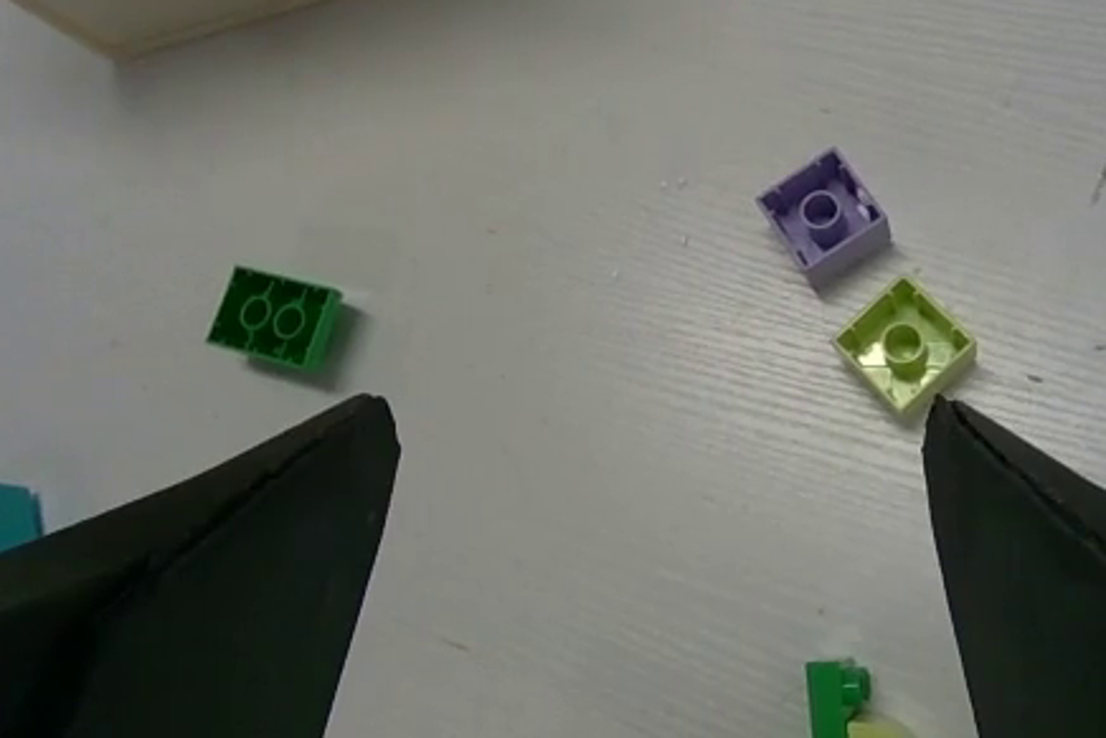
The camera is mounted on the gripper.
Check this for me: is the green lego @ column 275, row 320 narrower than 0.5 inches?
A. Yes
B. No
B.

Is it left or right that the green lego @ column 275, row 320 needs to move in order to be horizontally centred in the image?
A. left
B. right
B.

